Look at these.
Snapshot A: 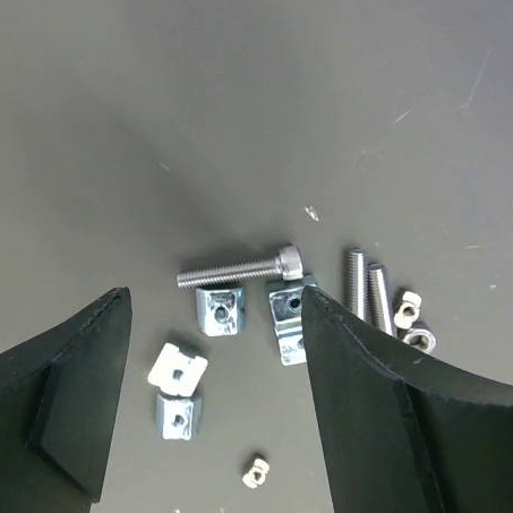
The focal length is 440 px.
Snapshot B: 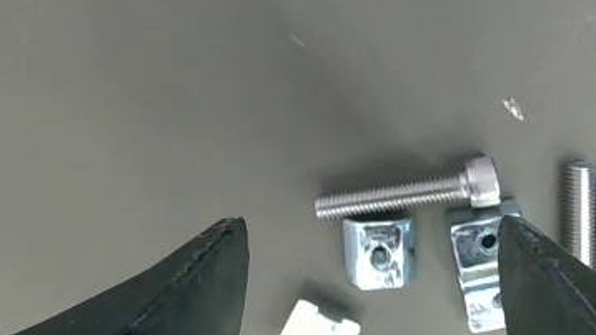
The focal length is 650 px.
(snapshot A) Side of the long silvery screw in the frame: right.
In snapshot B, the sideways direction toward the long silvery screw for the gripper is right.
